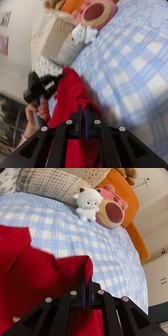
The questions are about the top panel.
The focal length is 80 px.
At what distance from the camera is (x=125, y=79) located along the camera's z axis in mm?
184

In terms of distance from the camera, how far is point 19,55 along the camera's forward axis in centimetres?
104.8

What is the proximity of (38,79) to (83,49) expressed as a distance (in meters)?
0.441

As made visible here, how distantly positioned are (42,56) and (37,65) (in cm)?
30.9

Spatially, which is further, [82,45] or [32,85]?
[82,45]

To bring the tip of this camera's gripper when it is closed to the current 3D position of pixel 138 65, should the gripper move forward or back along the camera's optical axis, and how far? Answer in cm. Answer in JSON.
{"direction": "forward", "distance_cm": 3.1}

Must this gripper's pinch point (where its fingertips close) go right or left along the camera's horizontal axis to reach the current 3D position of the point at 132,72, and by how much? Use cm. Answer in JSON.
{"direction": "right", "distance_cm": 12.0}

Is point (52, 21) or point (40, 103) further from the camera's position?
point (52, 21)

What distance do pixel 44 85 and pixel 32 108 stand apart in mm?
93

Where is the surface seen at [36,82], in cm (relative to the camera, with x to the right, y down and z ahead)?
(-16.0, -0.6, 23.7)

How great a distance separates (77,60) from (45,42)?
1.199 ft

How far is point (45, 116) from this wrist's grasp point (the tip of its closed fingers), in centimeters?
16.9

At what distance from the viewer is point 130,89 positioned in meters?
0.163

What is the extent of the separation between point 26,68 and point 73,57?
1262 mm

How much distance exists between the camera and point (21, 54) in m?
1.049

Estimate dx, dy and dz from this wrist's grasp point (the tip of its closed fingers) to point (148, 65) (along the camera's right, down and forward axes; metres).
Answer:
(0.146, -0.084, 0.004)

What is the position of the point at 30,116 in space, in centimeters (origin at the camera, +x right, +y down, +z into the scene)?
(-19.5, 11.8, 22.2)

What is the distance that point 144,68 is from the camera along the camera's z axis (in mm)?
141

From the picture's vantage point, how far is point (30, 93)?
0.228 meters

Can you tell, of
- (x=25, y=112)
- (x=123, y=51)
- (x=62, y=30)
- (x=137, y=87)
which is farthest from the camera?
(x=25, y=112)

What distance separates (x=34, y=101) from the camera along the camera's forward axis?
23.4 centimetres

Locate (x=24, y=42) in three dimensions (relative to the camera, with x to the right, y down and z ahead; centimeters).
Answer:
(-96.5, -67.4, 88.3)

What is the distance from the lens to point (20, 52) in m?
1.006

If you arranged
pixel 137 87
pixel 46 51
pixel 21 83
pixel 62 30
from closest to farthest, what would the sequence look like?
pixel 137 87 → pixel 62 30 → pixel 46 51 → pixel 21 83

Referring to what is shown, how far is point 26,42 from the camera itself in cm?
88.6

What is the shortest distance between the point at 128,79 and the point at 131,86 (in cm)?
2.1
